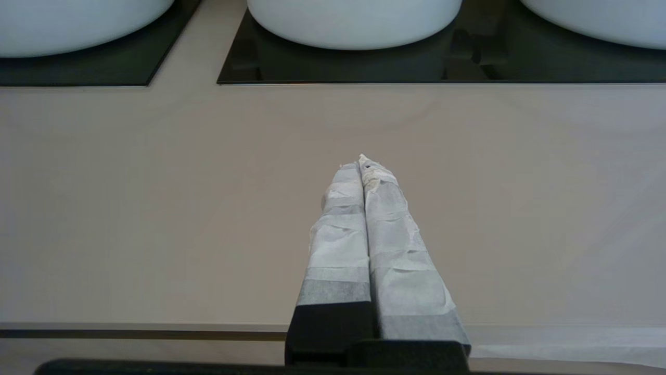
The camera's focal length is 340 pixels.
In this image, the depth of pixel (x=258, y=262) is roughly 24.3 centimetres.
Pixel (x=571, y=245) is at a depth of 24.4 centimetres.
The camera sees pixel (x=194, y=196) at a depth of 28.3 centimetres.
